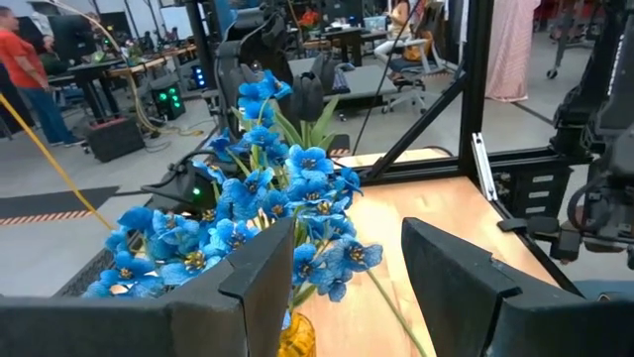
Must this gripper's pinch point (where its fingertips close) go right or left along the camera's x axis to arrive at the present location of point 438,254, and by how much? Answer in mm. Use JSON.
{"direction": "right", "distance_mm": 19}

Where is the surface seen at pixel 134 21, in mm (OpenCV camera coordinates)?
(-2678, -2314, 4590)

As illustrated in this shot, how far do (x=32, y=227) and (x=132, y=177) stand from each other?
89.4 cm

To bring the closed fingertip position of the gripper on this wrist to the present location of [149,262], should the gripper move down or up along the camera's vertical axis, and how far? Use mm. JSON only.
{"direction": "down", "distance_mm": 37}

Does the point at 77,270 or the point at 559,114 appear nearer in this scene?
the point at 559,114

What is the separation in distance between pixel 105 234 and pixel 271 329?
2781 mm

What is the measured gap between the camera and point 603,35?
609mm

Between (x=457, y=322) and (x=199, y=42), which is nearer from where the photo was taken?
(x=457, y=322)

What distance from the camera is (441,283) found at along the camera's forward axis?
79 mm

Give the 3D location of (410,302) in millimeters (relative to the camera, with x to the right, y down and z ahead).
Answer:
(132, 176, 465)

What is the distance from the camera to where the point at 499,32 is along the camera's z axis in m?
3.57

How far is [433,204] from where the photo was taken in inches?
26.55

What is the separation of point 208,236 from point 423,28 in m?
3.94

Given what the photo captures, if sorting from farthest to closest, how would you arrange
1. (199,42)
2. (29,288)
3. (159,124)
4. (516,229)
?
1. (159,124)
2. (29,288)
3. (199,42)
4. (516,229)

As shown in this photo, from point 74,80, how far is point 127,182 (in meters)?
1.56

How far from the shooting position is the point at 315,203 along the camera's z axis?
0.653 feet

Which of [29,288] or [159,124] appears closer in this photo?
[29,288]

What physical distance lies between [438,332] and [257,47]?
1.718ft

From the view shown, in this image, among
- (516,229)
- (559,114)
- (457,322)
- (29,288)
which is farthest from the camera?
(29,288)

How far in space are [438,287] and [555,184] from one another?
851 millimetres

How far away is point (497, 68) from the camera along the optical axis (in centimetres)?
366.3

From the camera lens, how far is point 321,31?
3.55m

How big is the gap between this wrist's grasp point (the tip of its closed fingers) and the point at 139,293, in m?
0.16

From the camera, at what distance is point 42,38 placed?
365.4 centimetres

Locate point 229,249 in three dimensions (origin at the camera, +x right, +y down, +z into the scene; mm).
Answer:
(-51, 38, 180)

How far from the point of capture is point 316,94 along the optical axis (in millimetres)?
318

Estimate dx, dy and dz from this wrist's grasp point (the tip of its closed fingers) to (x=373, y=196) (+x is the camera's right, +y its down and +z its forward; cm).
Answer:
(11.4, 1.6, 62.1)
